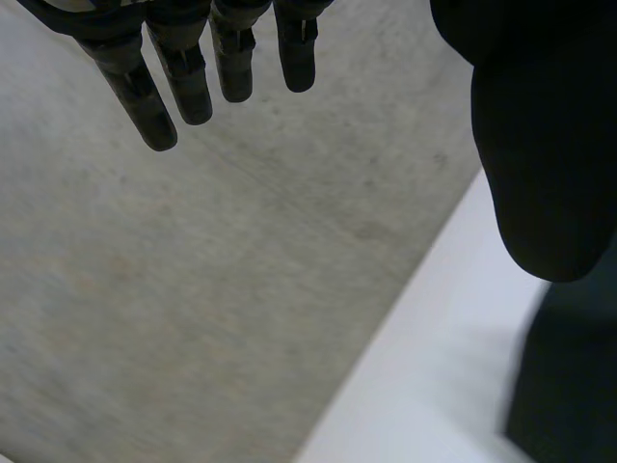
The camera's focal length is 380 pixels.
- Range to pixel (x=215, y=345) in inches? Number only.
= 24
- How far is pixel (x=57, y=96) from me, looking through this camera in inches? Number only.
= 24
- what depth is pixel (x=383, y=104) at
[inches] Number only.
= 26
